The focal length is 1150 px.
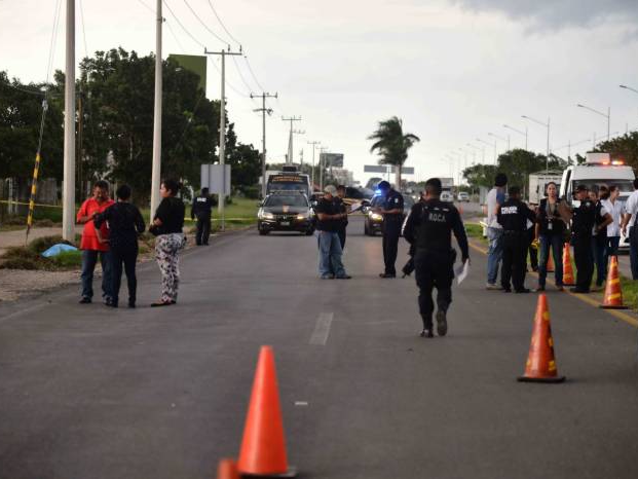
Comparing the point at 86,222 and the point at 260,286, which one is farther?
the point at 260,286

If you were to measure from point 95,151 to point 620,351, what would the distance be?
65.4 metres

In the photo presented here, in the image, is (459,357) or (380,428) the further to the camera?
(459,357)

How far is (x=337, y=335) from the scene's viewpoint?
1295cm

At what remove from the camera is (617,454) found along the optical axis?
23.2ft

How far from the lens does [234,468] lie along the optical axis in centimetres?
446

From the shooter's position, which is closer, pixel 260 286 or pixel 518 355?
pixel 518 355

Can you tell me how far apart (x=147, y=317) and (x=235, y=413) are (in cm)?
687

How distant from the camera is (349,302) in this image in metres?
17.1

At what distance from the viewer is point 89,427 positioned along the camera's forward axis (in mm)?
7788

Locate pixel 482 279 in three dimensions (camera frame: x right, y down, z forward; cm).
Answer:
(319, 77, 2233)

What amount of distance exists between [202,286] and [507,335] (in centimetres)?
804

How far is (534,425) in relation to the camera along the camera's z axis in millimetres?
7967

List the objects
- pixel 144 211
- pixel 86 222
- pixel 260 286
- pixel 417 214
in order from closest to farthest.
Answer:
pixel 417 214 < pixel 86 222 < pixel 260 286 < pixel 144 211

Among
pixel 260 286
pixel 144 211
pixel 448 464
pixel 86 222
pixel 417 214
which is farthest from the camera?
pixel 144 211

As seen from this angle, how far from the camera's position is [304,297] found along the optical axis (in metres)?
17.8

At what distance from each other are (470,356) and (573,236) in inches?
337

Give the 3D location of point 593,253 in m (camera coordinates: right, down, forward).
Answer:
(5.39, 0.27, 22.47)

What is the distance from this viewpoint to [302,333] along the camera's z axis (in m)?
13.1

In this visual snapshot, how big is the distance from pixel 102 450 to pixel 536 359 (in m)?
4.21

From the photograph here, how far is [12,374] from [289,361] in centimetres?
252

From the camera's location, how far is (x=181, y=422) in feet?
26.1

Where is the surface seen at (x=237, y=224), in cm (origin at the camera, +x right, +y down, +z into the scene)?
(-403, -74, 5695)
